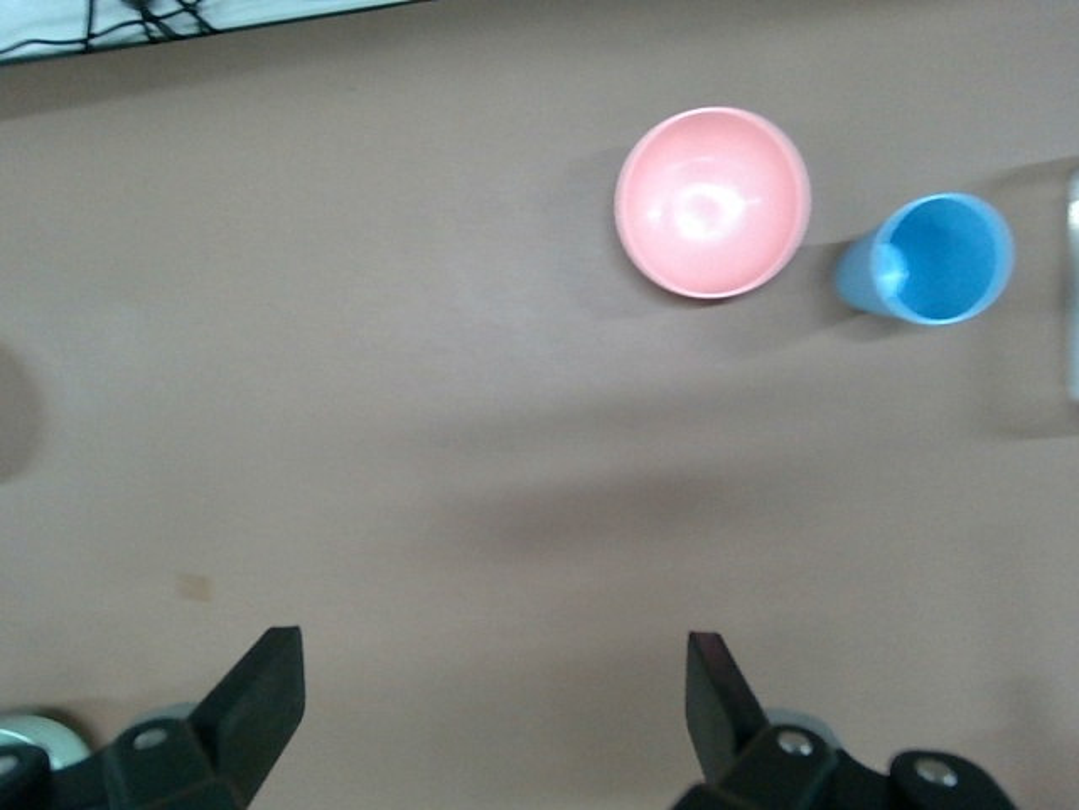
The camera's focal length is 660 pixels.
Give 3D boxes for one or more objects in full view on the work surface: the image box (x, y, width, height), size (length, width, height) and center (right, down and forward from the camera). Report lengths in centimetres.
blue plastic cup: [836, 192, 179, 134], [8.3, 8.1, 11.0], [26.3, -9.9, 46.7] cm
pink bowl: [615, 108, 196, 191], [13.7, 13.5, 4.8], [12.8, -15.1, 50.0] cm

